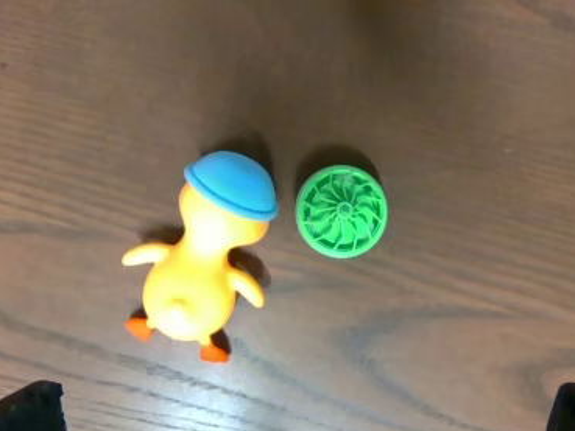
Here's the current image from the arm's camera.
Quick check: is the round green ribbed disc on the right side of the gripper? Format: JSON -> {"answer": true}
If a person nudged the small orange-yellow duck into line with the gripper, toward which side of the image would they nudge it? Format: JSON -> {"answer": "right"}
